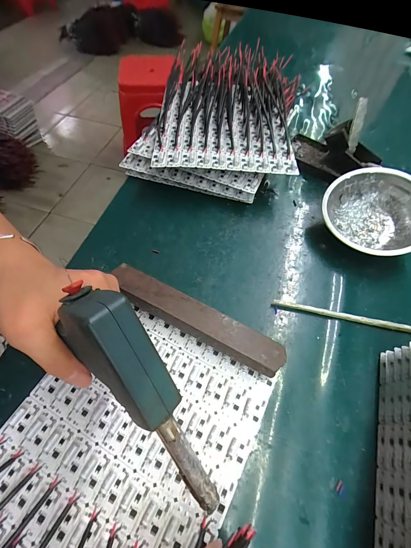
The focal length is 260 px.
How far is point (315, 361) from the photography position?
0.891 feet

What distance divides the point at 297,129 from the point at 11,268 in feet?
1.695

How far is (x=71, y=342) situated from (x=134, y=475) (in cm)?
12.8

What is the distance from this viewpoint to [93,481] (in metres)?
0.213

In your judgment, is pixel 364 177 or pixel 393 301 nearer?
pixel 393 301

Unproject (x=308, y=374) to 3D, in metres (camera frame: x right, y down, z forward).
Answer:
(0.105, 0.102, 0.266)

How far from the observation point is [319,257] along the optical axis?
341mm

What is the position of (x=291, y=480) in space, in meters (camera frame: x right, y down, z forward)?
(0.072, 0.174, 0.221)

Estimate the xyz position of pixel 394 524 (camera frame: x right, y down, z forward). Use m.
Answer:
(0.142, 0.189, 0.197)

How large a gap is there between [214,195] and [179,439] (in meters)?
0.308

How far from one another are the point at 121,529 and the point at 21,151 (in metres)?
1.467

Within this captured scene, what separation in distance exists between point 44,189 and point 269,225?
1281mm

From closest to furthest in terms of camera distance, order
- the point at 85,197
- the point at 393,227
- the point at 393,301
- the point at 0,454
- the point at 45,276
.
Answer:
the point at 45,276
the point at 0,454
the point at 393,301
the point at 393,227
the point at 85,197

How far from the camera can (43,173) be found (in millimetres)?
1280

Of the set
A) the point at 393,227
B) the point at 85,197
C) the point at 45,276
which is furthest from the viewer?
the point at 85,197

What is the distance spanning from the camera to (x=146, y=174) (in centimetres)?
38.4

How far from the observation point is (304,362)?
272 mm

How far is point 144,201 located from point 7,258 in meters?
0.197

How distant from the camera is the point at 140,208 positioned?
36.7 cm

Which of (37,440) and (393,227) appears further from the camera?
(393,227)

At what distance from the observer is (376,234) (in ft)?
1.152

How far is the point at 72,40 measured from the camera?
176.0 cm

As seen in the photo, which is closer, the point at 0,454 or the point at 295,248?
the point at 0,454
